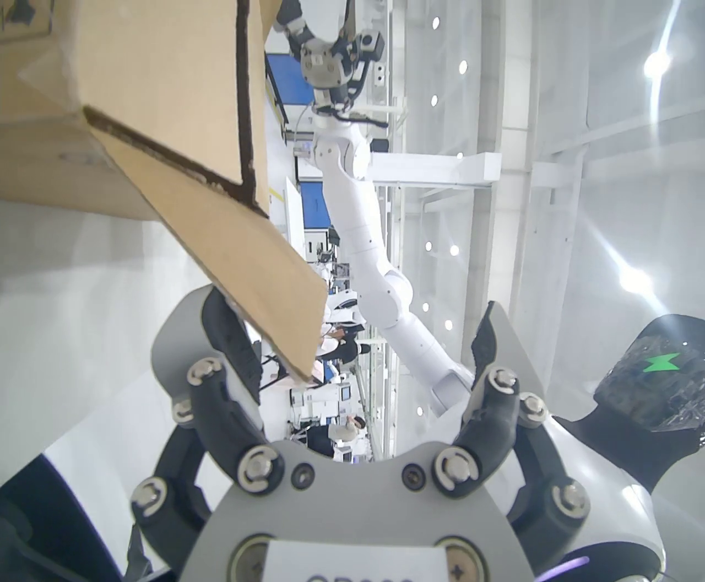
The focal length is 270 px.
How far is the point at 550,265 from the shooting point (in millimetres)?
4169

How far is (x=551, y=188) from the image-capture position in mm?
4049

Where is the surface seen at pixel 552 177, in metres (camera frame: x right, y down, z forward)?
(3.001, -1.780, 3.986)

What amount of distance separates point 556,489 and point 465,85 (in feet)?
20.556

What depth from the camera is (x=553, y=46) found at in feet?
11.580

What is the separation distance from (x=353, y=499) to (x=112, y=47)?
0.166m

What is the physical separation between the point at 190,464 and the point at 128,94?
13.8 centimetres

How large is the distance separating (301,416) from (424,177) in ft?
16.834

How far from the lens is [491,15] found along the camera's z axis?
3962mm

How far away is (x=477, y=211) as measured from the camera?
200.05 inches

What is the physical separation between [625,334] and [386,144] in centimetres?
543.5

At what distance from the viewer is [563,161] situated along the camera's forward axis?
3.809 m

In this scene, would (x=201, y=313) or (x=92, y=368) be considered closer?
(x=201, y=313)

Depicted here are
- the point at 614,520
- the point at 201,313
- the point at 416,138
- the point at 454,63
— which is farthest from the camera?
the point at 416,138

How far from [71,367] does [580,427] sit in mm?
616

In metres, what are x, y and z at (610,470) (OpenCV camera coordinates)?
(0.314, 0.226, 0.299)

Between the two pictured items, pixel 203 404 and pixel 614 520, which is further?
pixel 614 520

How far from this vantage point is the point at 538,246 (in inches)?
171.97

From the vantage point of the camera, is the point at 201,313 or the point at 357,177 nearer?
the point at 201,313

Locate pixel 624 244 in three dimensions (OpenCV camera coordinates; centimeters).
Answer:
(334.4, -58.7, 312.8)

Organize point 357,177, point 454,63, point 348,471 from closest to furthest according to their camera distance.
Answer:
1. point 348,471
2. point 357,177
3. point 454,63

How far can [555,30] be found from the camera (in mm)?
3447

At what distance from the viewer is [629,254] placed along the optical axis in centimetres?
307.7
